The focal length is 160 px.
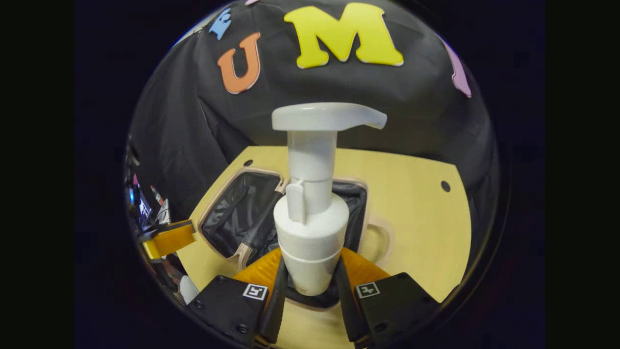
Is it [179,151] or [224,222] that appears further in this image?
[179,151]

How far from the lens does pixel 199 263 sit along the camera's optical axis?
319 mm

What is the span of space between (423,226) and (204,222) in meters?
0.661

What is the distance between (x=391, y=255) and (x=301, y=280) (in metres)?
0.307

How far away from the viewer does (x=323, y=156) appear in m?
0.069

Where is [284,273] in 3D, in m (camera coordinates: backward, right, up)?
(-0.092, -0.018, -0.078)

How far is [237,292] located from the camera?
5.5cm

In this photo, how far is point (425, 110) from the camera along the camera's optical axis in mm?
451

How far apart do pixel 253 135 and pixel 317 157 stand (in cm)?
74.2

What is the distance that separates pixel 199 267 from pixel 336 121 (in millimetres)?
532

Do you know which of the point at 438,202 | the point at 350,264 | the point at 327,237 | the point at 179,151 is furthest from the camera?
the point at 179,151

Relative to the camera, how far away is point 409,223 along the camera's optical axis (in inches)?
14.02

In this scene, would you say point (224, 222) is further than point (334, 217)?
Yes

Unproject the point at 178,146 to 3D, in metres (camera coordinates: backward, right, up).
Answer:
(-0.694, -0.760, 0.208)

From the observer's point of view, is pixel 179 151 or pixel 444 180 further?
pixel 179 151

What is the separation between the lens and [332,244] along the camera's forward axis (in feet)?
0.263

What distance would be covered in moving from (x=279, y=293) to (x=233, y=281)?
28mm

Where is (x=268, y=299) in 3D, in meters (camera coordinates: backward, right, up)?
(-0.059, -0.022, -0.076)

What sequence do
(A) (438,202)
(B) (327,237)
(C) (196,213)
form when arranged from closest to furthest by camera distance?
1. (B) (327,237)
2. (A) (438,202)
3. (C) (196,213)

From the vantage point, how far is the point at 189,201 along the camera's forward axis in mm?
1004

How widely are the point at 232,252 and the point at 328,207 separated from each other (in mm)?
378

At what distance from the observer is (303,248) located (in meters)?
0.078

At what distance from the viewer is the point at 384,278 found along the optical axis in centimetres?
7.2
